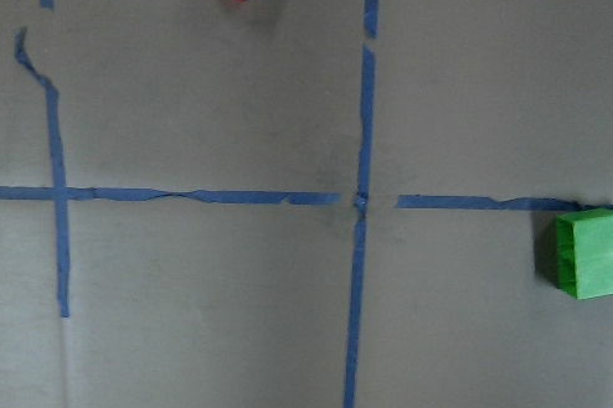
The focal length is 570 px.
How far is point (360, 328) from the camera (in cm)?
48.0
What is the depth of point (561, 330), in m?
0.483
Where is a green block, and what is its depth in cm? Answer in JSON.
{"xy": [595, 263], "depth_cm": 43.6}
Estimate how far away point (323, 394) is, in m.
0.495
